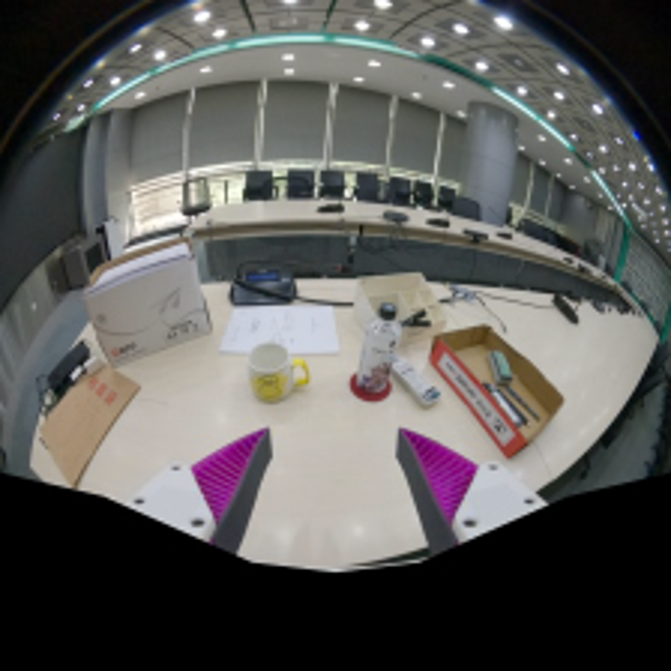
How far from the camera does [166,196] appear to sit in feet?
11.946

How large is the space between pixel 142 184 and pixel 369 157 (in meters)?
4.698

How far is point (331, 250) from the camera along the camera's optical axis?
85.67 inches

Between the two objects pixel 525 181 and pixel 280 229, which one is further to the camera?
pixel 525 181

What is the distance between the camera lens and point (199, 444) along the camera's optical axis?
39.4 centimetres

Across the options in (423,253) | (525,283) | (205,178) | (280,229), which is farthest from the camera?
(205,178)

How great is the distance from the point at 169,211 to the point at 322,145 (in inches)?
127.87

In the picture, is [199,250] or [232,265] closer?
[199,250]

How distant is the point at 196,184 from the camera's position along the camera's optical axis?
369.1cm

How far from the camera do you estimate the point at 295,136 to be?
3.875 metres

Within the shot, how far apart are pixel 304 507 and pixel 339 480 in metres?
0.076

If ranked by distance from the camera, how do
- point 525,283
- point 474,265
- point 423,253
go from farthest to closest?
1. point 525,283
2. point 474,265
3. point 423,253

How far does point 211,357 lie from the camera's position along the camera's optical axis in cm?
57.1

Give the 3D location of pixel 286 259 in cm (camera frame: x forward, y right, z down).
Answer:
(210.5, -42.8, -62.7)

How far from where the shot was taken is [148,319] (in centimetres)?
50.1

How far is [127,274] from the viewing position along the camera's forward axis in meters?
0.428

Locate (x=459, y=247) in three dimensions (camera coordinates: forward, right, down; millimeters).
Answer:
(2151, 1140, -808)

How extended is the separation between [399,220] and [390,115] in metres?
4.440

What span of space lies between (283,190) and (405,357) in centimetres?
483.6

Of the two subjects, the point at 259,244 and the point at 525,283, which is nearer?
the point at 259,244

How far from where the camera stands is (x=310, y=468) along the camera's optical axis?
0.391 meters

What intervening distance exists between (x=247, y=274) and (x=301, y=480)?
25.23 inches

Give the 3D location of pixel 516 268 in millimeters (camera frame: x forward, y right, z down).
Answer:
(2494, 2134, -784)
